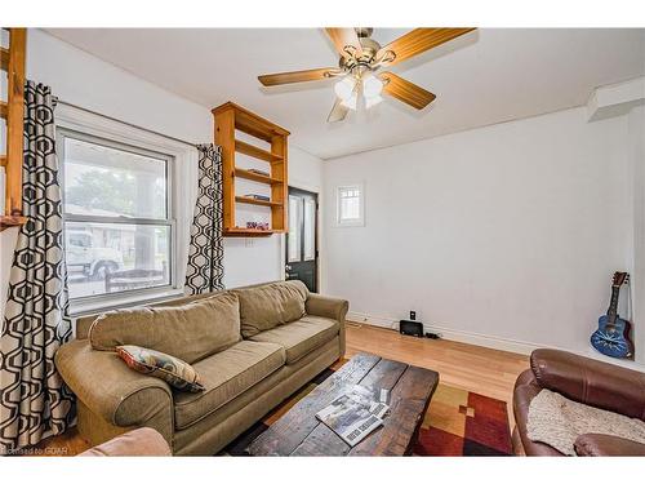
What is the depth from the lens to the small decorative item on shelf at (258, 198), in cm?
315.4
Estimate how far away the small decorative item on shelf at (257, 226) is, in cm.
313.1
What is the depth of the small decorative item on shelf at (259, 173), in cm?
310.7
